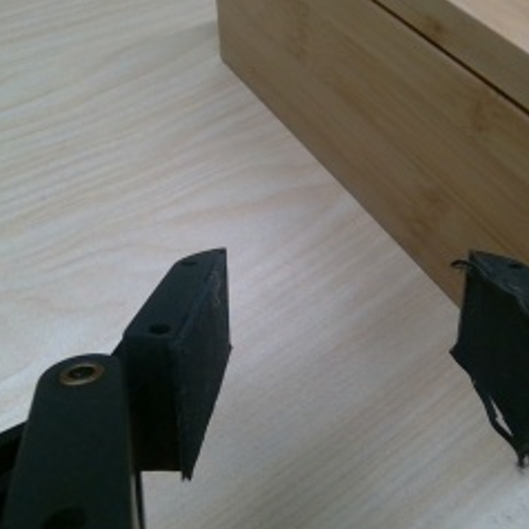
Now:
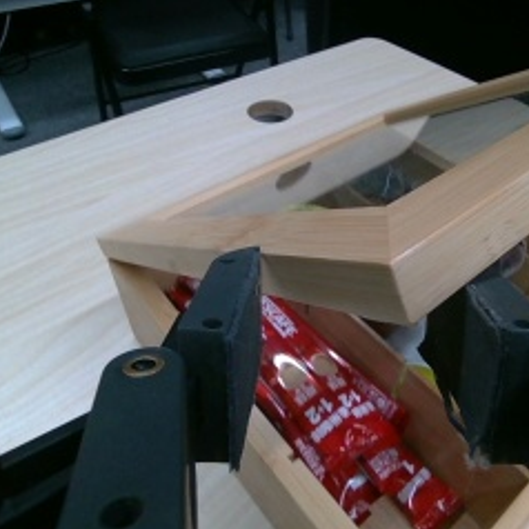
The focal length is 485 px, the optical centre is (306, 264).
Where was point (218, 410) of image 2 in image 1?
on the gripper
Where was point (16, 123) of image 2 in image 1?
out of view
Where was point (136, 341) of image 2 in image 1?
[224, 65]
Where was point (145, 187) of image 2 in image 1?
out of view
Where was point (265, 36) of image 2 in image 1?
out of view
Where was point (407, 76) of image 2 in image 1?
out of view
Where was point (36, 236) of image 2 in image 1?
out of view
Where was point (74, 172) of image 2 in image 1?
out of view
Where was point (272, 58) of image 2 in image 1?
out of view
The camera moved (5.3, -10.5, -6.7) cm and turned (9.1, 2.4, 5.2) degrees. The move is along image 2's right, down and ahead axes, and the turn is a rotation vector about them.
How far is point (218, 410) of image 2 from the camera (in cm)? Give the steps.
Same point in image 1: it moves with the camera, so can't triangulate
Depth ≈ 7.5 cm
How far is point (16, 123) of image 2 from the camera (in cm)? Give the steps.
Same point in image 1: out of view, so can't triangulate
Depth ≈ 155.7 cm
